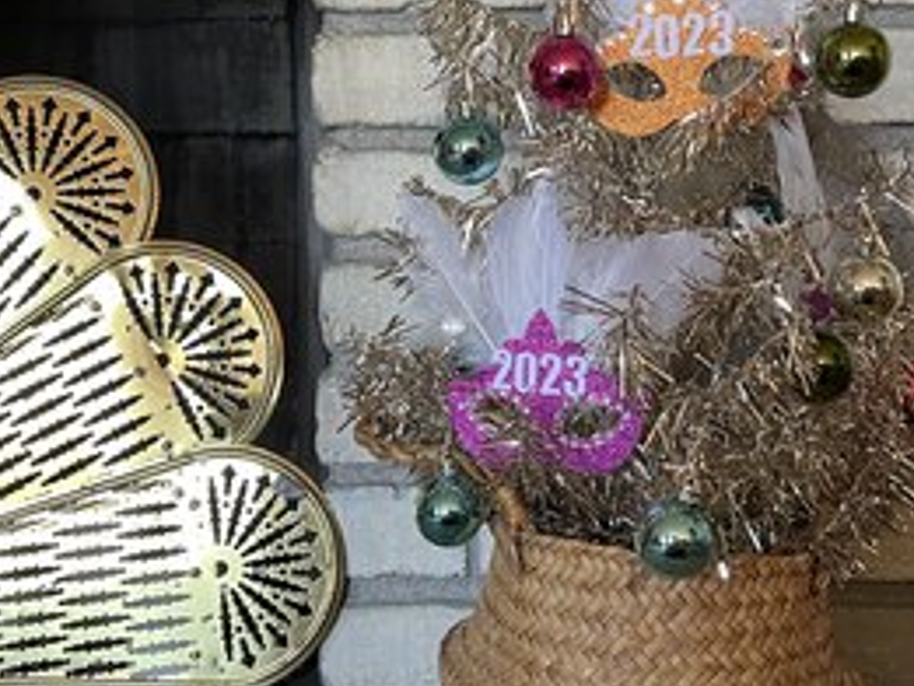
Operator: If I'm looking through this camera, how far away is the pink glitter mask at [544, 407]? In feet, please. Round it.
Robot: Roughly 5 feet from the viewpoint.
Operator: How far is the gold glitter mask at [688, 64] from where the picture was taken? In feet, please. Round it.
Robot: Looks like 5 feet.
